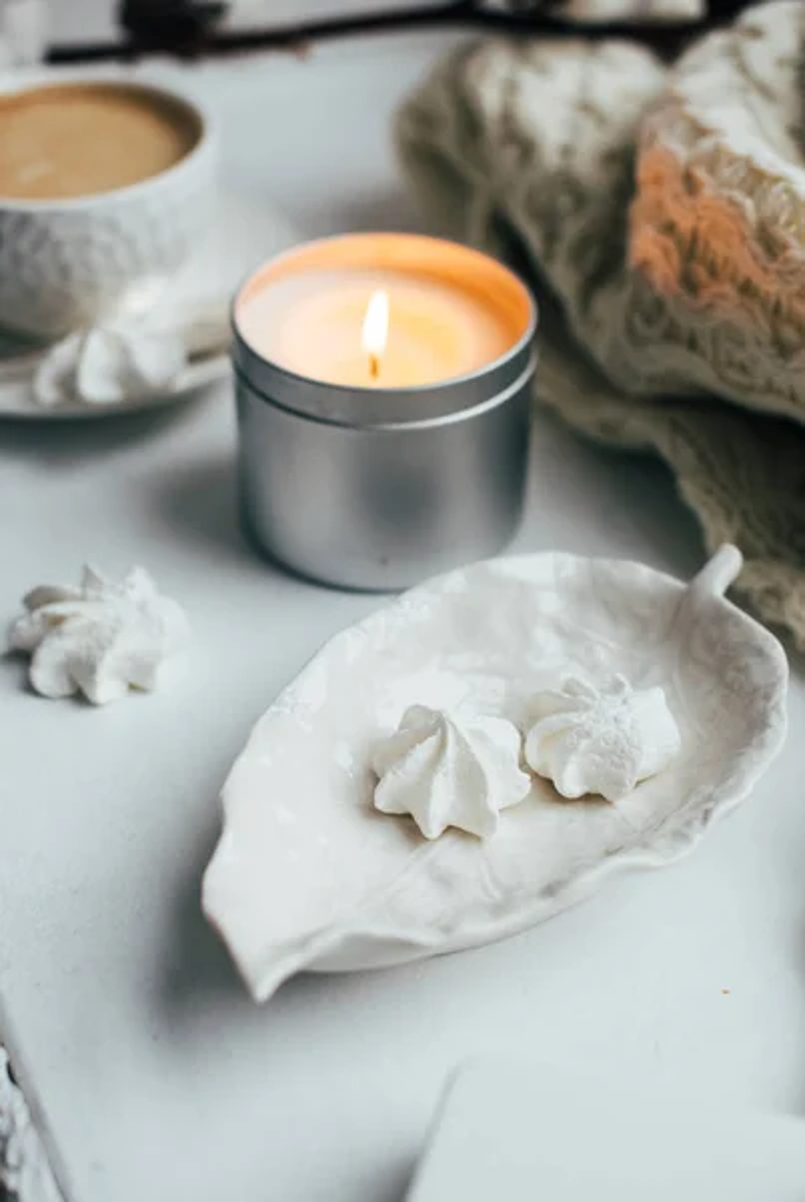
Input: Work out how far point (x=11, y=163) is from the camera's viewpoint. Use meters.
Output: 0.648 m
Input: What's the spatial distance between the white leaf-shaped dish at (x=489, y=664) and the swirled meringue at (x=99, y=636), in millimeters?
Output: 94 mm
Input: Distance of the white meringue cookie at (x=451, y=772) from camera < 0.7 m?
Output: Yes
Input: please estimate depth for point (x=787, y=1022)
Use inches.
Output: 19.5 in
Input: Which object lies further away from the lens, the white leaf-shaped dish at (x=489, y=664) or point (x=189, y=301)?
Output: Point (x=189, y=301)
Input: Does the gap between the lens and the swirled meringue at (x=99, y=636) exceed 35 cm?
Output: Yes
